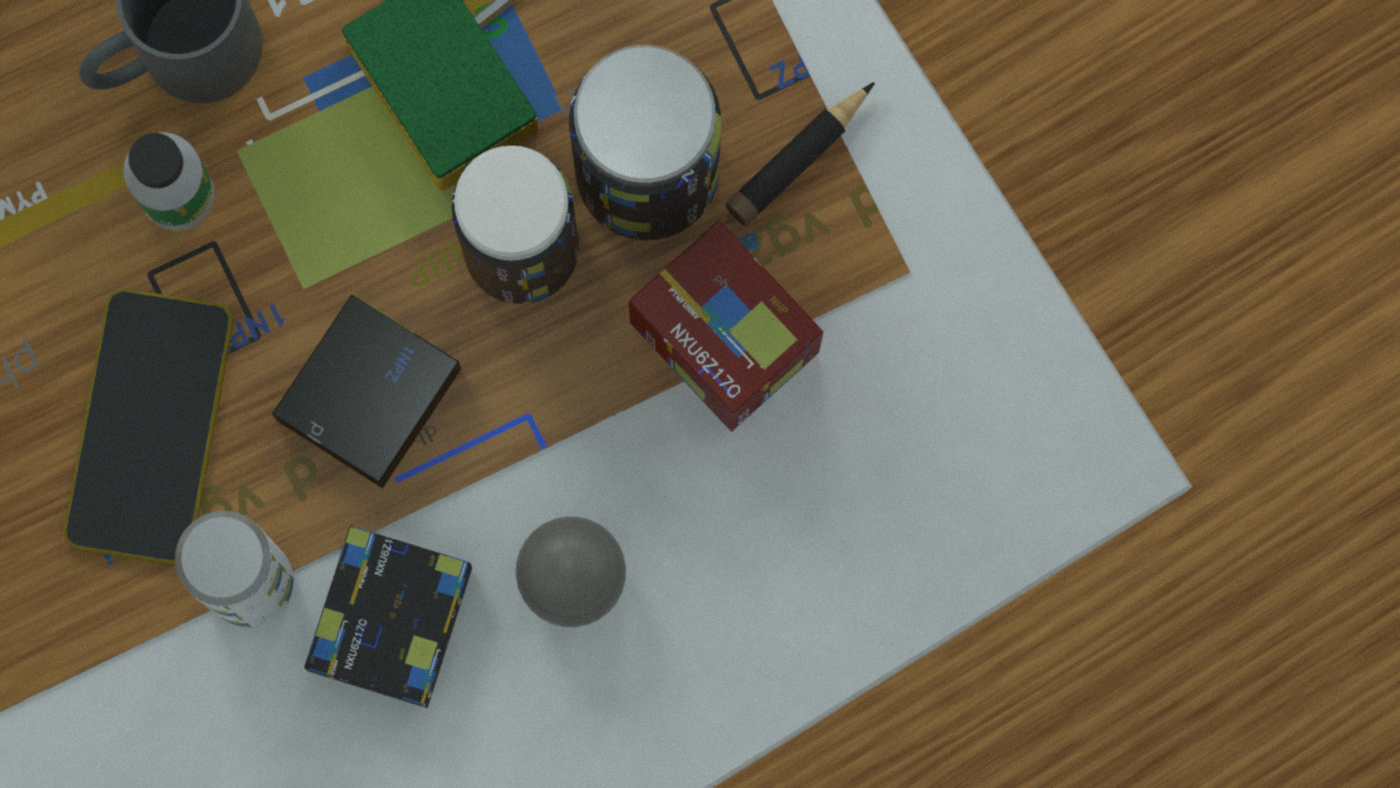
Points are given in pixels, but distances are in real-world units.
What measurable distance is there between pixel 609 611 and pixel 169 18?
450 mm

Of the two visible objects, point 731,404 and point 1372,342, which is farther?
point 1372,342

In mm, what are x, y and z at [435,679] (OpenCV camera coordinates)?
(-155, 167, 2166)

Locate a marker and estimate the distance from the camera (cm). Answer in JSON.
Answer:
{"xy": [794, 158], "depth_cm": 220.8}

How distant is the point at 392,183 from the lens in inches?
87.55

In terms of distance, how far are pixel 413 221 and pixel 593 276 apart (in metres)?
0.113

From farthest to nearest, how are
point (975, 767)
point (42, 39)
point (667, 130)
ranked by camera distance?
1. point (975, 767)
2. point (42, 39)
3. point (667, 130)

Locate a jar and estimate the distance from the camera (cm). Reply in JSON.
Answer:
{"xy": [645, 142], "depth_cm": 207.1}

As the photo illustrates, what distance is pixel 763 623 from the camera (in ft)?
7.170

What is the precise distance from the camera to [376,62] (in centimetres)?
219.4

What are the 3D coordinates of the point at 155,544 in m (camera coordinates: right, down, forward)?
(-0.321, 0.089, 2.180)

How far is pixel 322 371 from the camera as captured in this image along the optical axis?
2.177 metres

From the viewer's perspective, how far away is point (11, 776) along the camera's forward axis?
216.9 cm

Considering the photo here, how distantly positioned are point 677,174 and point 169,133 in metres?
0.310

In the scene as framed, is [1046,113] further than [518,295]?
Yes

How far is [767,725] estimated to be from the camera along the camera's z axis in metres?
2.176

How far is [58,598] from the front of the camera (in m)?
2.183

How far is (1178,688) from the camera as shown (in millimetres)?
2981

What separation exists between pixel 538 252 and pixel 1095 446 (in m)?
0.364
